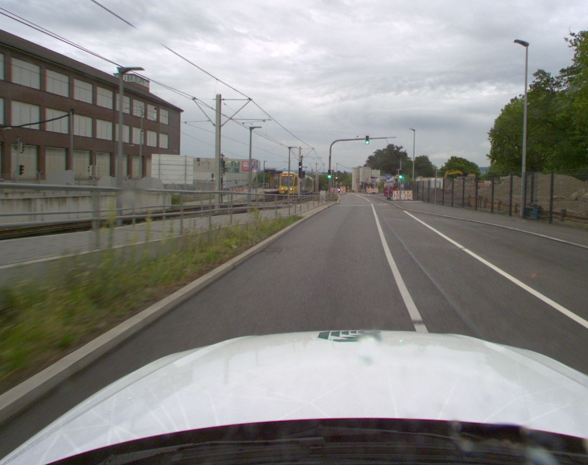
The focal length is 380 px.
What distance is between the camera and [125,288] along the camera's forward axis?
5.43 meters

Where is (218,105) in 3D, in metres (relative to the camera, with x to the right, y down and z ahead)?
(-4.65, -7.96, 24.37)

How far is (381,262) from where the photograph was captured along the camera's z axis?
748 cm

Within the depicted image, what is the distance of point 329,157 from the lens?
1461 inches

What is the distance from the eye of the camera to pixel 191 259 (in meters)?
7.38

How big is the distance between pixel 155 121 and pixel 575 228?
6819cm

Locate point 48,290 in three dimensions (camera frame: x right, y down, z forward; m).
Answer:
(-2.63, 0.59, 4.70)

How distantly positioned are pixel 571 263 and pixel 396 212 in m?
14.2

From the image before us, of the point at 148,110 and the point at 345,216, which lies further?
the point at 148,110

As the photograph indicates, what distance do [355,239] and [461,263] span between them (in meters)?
3.97

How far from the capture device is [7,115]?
138 feet

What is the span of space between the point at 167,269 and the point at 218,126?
779 inches

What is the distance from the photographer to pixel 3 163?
42.3 metres

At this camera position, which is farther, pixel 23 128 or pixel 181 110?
pixel 181 110

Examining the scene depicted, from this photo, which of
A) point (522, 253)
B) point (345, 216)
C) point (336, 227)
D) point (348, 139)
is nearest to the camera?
point (522, 253)

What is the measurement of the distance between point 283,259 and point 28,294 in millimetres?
4485

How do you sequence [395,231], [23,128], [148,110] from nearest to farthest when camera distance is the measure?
[395,231], [23,128], [148,110]

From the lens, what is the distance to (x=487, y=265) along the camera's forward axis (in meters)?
6.84

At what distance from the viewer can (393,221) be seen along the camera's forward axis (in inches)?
623

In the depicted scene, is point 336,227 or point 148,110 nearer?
point 336,227

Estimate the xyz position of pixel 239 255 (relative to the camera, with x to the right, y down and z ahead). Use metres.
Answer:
(-1.06, 0.43, 8.25)

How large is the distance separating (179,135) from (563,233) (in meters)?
75.6

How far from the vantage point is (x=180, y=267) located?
22.1ft
